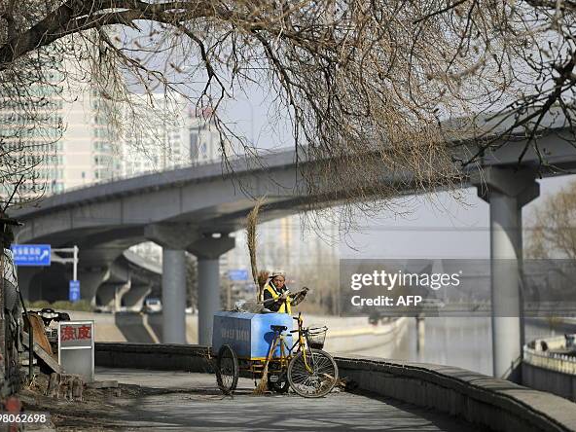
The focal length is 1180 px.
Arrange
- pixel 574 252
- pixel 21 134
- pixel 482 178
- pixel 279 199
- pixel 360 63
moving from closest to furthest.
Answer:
pixel 360 63 → pixel 482 178 → pixel 21 134 → pixel 279 199 → pixel 574 252

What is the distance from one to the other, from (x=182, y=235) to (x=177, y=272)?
3475mm

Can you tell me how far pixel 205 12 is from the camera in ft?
39.1

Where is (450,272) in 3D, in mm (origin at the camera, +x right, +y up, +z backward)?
(4247, -1492, -30913)

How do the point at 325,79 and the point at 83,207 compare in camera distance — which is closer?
the point at 325,79

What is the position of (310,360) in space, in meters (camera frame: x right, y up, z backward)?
(0.31, -1.98, -16.13)

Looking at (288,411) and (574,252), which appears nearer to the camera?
(288,411)

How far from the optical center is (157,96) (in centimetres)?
1547

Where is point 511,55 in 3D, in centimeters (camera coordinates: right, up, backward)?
(226, 162, -1195)

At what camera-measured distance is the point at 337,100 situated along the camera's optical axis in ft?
43.3

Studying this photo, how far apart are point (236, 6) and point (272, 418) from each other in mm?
4857

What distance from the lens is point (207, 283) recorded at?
7949 cm

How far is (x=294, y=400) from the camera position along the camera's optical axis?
1574 cm

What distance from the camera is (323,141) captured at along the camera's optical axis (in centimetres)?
1383

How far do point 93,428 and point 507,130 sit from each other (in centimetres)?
570

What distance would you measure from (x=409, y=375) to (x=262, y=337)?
2.21 meters

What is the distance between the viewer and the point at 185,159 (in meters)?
16.7

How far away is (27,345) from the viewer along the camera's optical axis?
16.4 meters

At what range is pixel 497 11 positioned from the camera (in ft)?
37.6

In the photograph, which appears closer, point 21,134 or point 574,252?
point 21,134

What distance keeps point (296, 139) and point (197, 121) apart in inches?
103

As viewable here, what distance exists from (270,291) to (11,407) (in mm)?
8409

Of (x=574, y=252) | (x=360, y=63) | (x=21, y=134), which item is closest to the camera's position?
(x=360, y=63)
